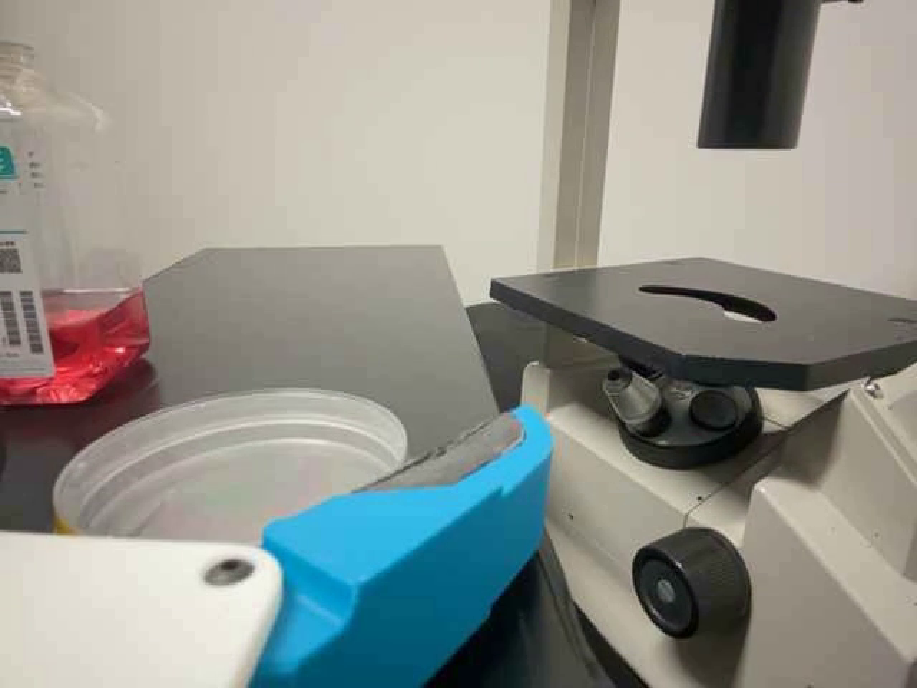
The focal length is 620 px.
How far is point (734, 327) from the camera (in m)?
0.29
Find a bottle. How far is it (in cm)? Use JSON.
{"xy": [75, 328], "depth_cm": 26.5}
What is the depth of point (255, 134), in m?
0.92
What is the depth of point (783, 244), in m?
0.97
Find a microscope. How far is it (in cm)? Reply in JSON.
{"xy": [734, 508], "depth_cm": 30.2}
